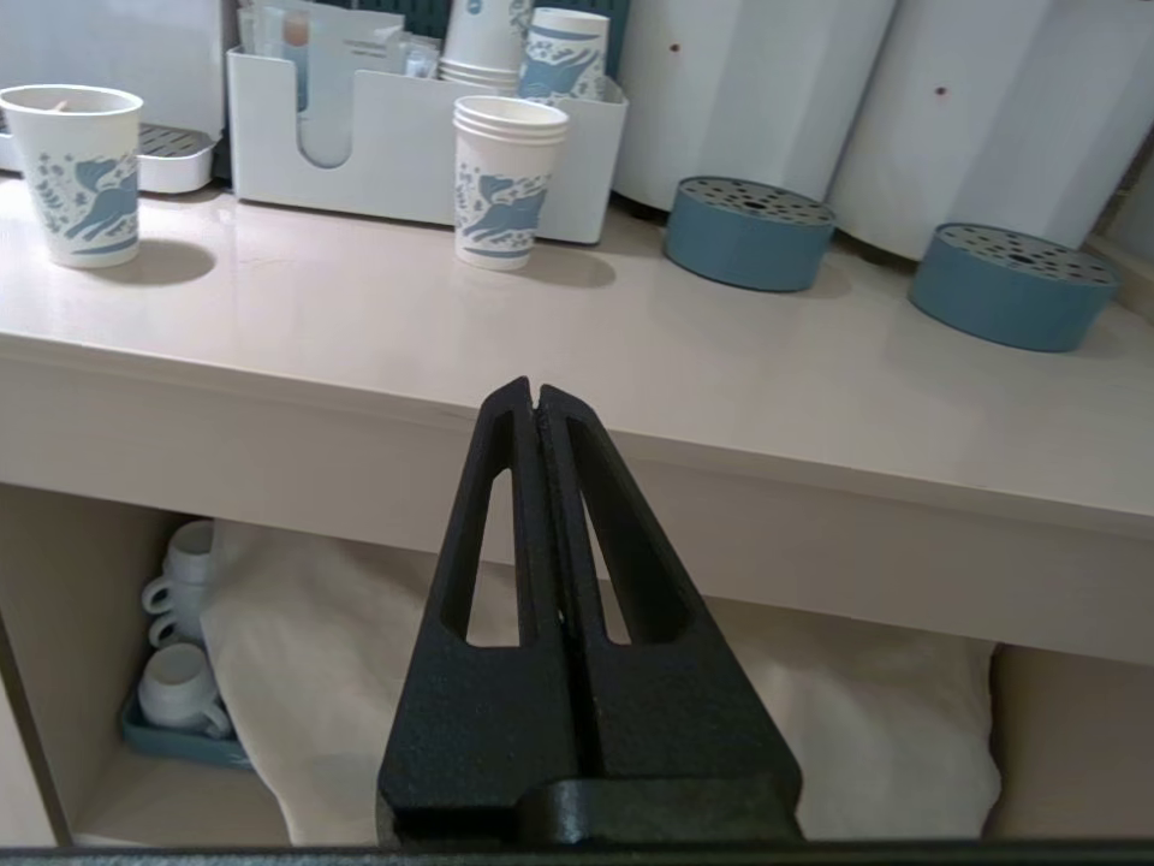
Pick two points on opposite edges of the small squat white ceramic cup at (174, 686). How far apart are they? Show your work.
True size ~ 7.9 cm
Edge pixels: (161, 650), (191, 730)
Size in the image = sqrt((191 - 161)**2 + (730 - 650)**2) = 85 px
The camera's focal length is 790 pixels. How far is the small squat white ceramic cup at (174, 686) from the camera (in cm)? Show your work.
Depth = focal length * true size / size in the image = 790 * 7.9 / 85 = 73.4 cm
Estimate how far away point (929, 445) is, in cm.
41.0
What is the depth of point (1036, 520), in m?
0.387
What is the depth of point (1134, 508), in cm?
38.2
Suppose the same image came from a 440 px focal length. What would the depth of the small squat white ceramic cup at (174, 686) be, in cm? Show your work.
Depth = focal length * true size / size in the image = 440 * 7.9 / 85 = 40.9 cm
